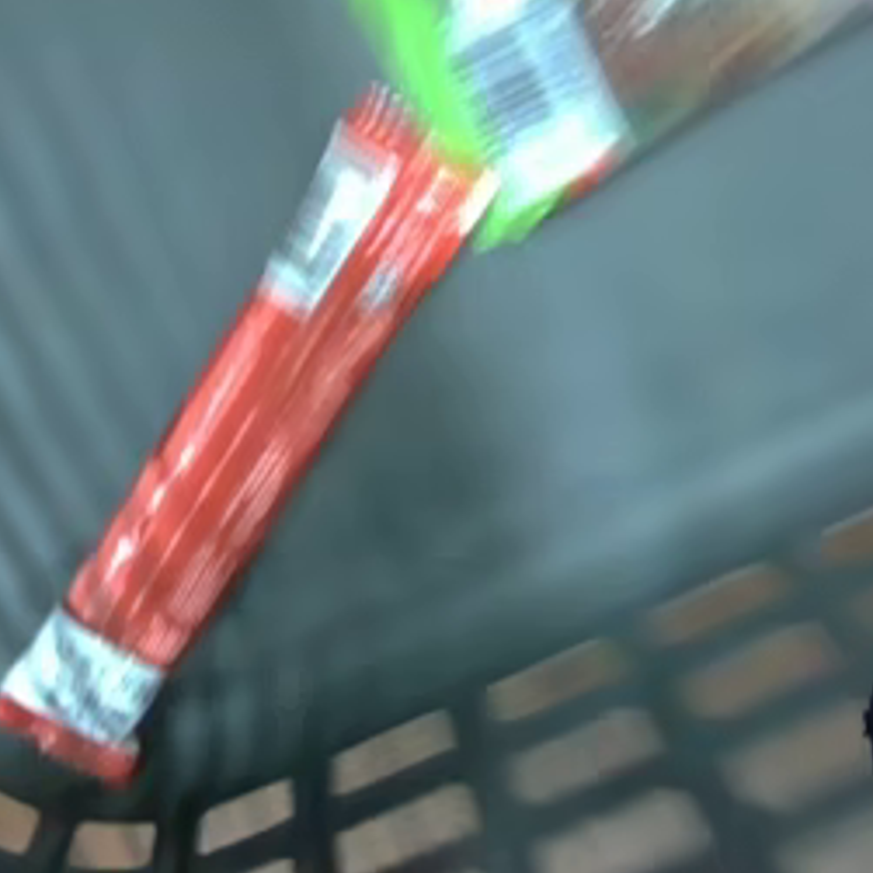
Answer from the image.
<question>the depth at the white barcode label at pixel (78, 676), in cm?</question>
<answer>About 23.7 centimeters.</answer>
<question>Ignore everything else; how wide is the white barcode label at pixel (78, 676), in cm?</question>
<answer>About 2.7 centimeters.</answer>
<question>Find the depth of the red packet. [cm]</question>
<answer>About 23.1 centimeters.</answer>
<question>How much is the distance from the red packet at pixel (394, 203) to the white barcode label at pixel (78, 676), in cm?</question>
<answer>About 11.9 centimeters.</answer>
